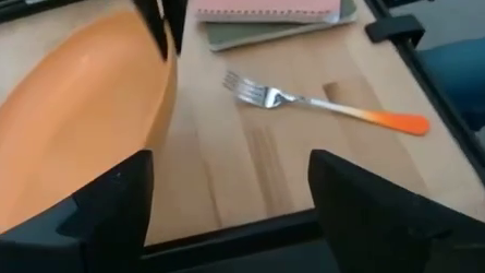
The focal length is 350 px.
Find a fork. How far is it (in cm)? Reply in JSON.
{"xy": [259, 95], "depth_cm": 38.4}
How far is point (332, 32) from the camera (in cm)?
41.7
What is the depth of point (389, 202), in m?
0.07
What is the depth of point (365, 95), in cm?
36.3
